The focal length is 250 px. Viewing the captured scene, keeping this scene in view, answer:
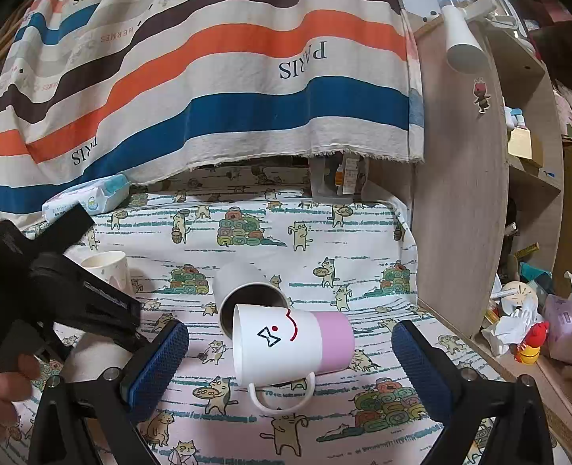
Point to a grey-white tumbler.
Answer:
[247, 296]

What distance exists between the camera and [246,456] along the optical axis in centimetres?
12.0

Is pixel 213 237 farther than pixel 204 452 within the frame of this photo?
Yes

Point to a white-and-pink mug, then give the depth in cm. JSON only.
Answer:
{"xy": [291, 346], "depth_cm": 18.1}

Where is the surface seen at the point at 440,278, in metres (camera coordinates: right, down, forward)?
(0.241, 0.068, 0.322)

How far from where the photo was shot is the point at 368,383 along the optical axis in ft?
0.654

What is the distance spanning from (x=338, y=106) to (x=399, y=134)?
0.109 meters

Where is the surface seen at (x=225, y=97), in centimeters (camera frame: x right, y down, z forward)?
(-9.2, -20.4, 32.0)

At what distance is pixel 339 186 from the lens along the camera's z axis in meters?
0.379

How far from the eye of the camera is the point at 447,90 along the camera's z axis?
0.267 meters

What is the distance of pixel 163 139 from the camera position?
379 mm

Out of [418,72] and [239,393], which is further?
[418,72]

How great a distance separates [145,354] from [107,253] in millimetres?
348

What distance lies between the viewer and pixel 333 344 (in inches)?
7.73

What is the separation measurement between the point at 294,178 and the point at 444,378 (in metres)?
0.507

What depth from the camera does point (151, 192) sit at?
46.6 cm

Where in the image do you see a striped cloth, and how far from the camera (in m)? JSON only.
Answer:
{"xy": [211, 82], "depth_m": 0.309}

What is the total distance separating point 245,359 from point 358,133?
1.001ft

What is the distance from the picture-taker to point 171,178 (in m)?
0.508

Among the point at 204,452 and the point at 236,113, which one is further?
the point at 236,113
